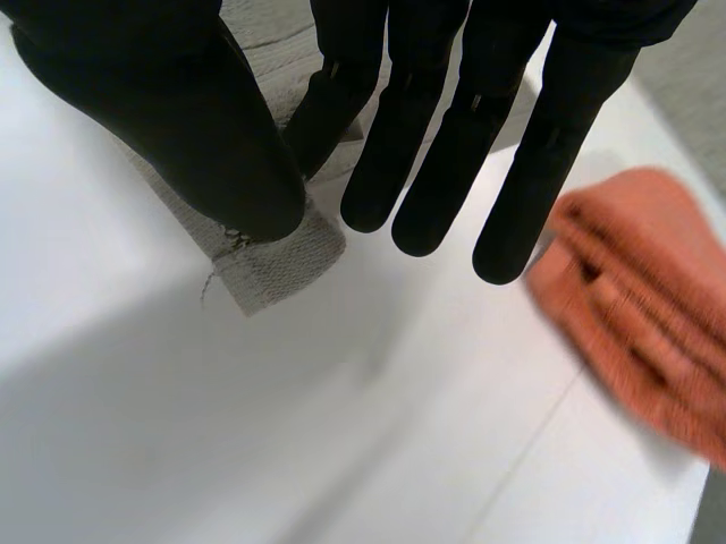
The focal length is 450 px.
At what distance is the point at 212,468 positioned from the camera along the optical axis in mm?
176

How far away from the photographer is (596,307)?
0.278 meters

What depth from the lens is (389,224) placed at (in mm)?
252

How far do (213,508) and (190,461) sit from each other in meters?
0.020

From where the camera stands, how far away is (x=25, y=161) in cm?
17.9

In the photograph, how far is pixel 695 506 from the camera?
0.994ft

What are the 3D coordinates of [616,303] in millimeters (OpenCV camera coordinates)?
(157, 21, 271)

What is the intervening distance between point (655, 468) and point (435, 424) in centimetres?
18.3

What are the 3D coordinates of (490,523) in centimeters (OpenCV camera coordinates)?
(6.8, 13.2, 22.9)

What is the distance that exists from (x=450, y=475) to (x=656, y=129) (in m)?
0.507

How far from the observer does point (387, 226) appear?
248 millimetres

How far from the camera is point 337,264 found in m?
0.228

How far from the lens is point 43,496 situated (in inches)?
6.00

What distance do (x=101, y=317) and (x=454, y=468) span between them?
0.587ft

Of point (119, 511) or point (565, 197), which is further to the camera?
point (565, 197)

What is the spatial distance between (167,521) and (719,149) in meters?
0.668

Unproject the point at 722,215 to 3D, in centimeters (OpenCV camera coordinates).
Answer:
(43.9, -6.4, 53.5)

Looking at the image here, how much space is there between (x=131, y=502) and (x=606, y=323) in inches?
10.61

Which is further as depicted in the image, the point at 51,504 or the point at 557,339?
the point at 557,339

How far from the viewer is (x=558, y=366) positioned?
0.932 feet
